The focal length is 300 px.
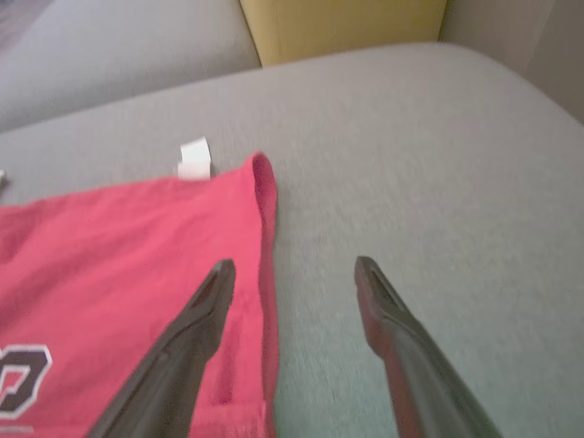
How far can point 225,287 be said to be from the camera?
0.307 feet

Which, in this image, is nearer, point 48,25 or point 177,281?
point 177,281

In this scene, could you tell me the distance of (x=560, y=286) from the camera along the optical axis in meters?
0.179

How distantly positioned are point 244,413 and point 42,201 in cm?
23.5

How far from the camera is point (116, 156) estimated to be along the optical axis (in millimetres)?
292

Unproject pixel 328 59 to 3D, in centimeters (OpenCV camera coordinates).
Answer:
(4.8, -21.2, 41.4)

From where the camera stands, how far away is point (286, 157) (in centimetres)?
26.8

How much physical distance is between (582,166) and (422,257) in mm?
167

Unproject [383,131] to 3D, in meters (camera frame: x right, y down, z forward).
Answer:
(0.084, -0.080, 0.283)

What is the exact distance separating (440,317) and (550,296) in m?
0.071

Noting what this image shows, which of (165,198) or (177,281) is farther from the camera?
(165,198)

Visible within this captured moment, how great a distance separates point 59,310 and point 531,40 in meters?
0.590

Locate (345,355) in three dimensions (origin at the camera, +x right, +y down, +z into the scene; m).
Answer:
(0.031, 0.079, 0.167)

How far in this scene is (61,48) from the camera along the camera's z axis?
1.882ft

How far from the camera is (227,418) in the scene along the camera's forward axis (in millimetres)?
143

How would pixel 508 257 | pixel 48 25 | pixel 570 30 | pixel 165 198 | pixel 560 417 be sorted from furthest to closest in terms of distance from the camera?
pixel 48 25, pixel 570 30, pixel 165 198, pixel 508 257, pixel 560 417

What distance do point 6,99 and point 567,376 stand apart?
2.637 ft

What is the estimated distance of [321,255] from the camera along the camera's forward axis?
20.5 centimetres

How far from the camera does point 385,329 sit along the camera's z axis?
7.9cm

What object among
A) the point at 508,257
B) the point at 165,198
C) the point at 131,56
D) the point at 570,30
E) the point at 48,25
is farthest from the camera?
the point at 48,25

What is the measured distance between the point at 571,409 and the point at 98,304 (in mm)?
281

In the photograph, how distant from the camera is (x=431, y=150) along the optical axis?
26.2cm

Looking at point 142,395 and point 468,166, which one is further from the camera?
point 468,166
